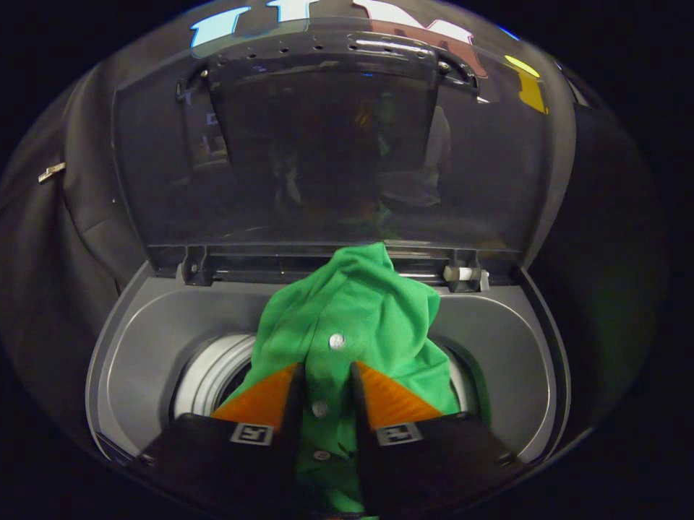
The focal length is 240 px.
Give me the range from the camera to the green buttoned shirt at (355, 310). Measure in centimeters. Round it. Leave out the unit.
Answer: 14
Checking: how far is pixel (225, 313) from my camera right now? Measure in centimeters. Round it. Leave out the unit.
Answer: 19
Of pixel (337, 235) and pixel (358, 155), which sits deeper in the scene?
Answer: pixel (337, 235)
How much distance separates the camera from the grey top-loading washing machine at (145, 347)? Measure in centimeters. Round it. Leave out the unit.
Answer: 13
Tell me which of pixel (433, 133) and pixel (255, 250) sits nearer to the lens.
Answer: pixel (433, 133)
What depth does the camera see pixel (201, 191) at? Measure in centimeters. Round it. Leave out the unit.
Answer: 16
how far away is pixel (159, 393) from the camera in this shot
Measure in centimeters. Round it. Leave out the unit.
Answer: 12
